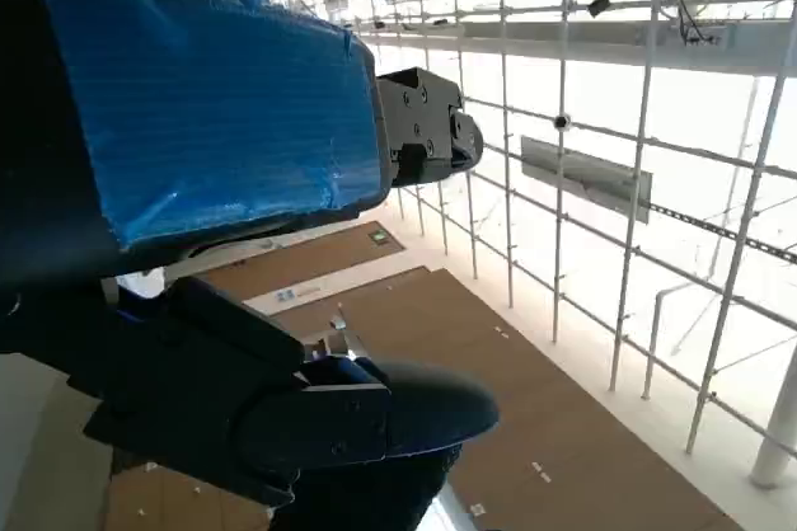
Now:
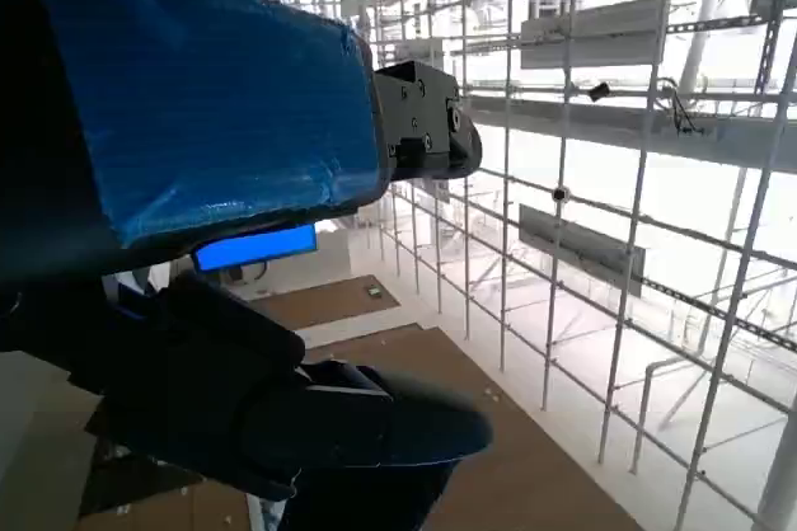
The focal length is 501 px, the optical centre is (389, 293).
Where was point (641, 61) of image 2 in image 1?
out of view
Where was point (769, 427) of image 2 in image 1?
[781, 345]
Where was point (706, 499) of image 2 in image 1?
[716, 419]
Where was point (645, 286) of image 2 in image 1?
[652, 211]
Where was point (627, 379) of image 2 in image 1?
[636, 307]
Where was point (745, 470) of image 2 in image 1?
[756, 389]
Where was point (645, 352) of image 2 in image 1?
[654, 279]
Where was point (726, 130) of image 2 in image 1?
[737, 35]
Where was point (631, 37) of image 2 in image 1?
out of view
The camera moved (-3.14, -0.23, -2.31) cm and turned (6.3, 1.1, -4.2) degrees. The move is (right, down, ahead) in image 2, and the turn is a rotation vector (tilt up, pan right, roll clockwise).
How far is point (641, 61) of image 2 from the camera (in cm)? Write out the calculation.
Same point in image 1: out of view, so can't triangulate
Estimated depth ≈ 236.4 cm
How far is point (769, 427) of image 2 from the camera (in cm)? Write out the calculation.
Same point in image 1: (781, 345)
Lens distortion: small
Without the rotation = (781, 345) rotated by (-6.3, -1.1, 4.2) degrees = (767, 429)
Disparity in x = 767 − 769 = -2 px, too small to triangulate
Estimated depth ≈ 243.4 cm
